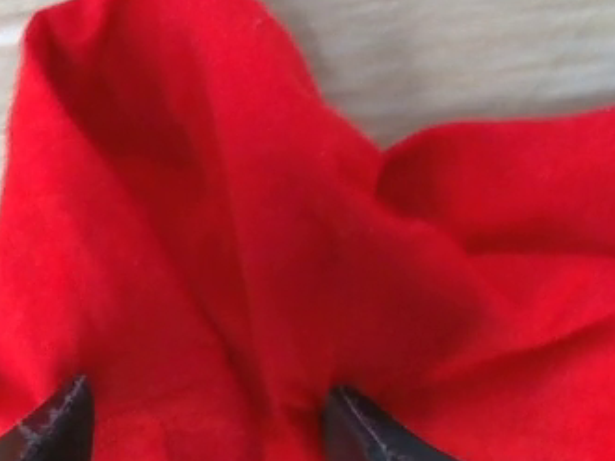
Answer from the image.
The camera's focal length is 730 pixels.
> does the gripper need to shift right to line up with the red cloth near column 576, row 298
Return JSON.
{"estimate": true}
